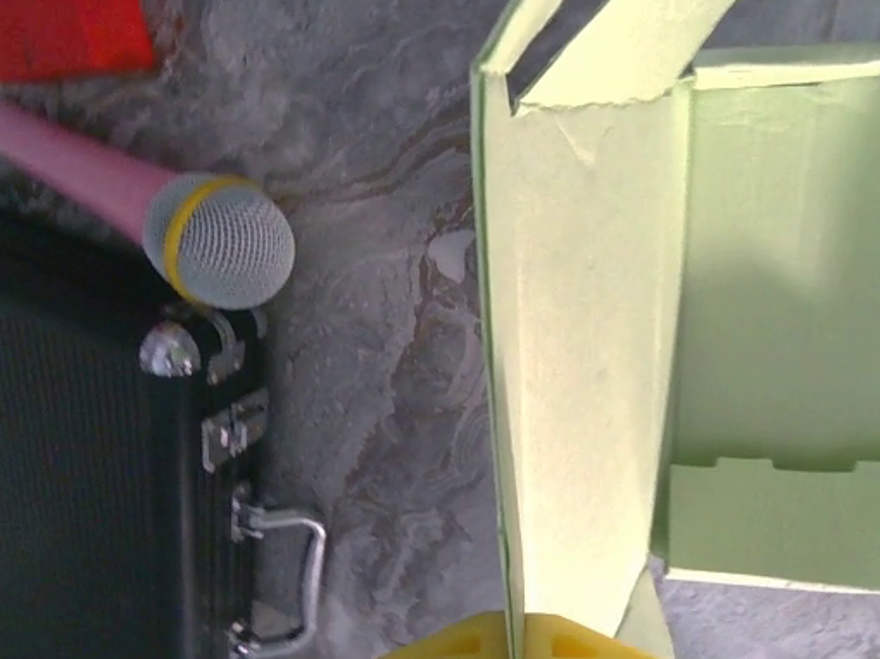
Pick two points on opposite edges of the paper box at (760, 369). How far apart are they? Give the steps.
Physical span: about 16.2 cm
Opposite edges: (760, 49), (760, 583)
Span in pixels = 583 - 49 = 534 px
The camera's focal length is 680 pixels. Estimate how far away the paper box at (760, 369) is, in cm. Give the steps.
Depth = focal length * physical span / span in pixels = 680 * 16.2 / 534 = 20.6 cm
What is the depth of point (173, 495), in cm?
28.8
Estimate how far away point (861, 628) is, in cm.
27.0
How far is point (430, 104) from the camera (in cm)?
24.6
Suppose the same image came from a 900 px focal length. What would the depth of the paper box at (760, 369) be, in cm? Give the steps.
Depth = focal length * physical span / span in pixels = 900 * 16.2 / 534 = 27.3 cm
